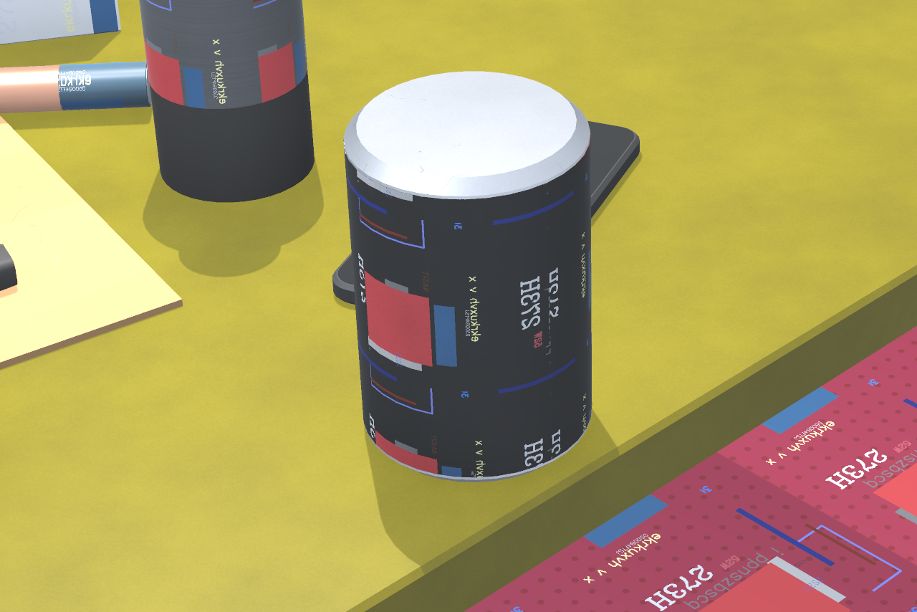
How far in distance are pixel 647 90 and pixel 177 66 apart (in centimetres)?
20.1

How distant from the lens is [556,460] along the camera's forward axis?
2.417 feet

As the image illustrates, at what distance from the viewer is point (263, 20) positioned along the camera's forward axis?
2.769 ft

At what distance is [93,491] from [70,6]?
1.068 feet

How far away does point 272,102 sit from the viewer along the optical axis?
33.98 inches

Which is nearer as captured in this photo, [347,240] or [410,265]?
[410,265]

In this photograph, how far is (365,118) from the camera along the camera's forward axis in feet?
2.297

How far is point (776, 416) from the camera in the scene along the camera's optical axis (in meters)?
1.865

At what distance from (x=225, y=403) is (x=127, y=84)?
20.7 centimetres

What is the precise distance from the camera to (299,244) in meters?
0.852

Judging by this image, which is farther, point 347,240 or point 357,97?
point 357,97

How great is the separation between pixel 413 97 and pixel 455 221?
57 millimetres

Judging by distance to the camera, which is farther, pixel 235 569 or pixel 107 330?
pixel 107 330

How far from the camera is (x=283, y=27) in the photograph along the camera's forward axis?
2.797 ft

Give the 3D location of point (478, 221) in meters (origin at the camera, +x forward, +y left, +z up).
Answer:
(0.672, -0.006, 0.024)

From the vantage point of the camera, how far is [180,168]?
87.9 cm

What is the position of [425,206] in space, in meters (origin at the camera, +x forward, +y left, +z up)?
(0.672, 0.009, 0.029)
